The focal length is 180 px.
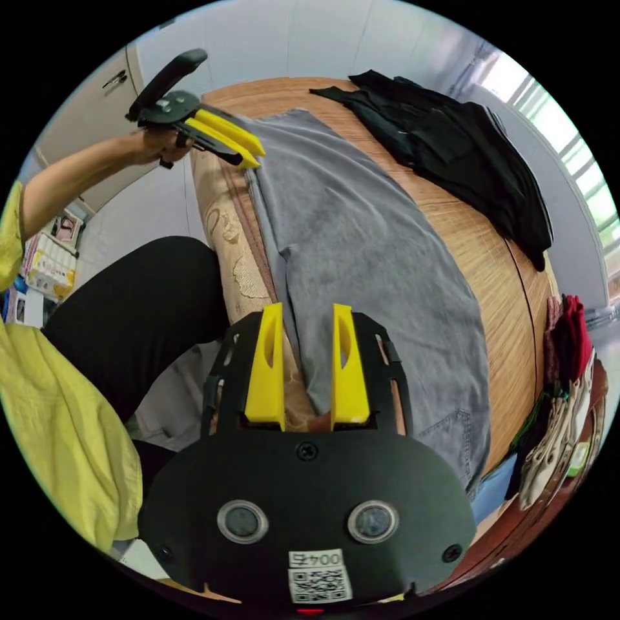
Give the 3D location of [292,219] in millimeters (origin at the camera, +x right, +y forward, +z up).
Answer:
(-22, 223, 130)

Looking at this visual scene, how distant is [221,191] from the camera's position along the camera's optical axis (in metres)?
0.228

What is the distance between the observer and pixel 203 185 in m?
0.252

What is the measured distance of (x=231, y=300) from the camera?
22.4 cm

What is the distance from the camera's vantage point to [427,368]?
21.5 centimetres

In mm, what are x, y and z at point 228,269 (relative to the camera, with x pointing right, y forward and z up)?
(-105, 218, 61)

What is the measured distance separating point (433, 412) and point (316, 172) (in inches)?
16.63

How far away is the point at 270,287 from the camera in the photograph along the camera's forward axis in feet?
0.683

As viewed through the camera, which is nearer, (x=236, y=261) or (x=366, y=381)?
(x=366, y=381)

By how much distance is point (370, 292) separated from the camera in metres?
0.224

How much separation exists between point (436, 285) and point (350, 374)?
25.5 centimetres

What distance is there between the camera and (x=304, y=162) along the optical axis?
0.246 m

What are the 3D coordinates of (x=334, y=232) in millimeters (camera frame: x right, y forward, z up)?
(35, 230, 115)

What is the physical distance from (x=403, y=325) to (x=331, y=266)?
0.124 meters

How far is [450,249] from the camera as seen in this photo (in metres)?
0.266

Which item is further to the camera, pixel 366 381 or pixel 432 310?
pixel 432 310

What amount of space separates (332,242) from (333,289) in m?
0.066

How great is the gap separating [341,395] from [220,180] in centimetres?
34.9

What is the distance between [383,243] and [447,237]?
172 millimetres

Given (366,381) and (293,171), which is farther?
(293,171)

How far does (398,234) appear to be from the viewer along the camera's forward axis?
0.244 meters
